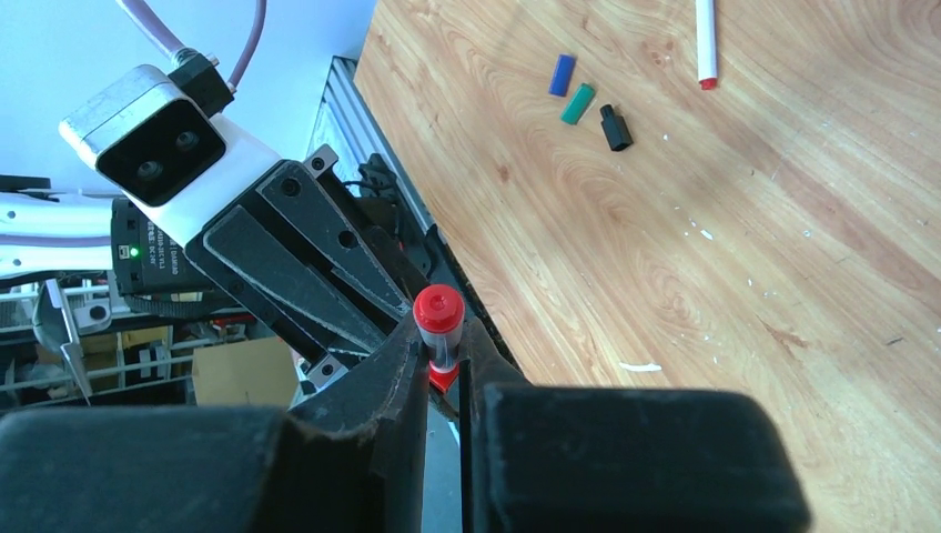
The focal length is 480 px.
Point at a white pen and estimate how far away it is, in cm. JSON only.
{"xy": [710, 63], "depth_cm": 28.1}
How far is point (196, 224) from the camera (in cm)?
20.0
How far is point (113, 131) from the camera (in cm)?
16.7
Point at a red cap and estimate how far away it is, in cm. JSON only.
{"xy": [439, 302], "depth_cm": 11.3}
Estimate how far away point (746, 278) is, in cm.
28.0
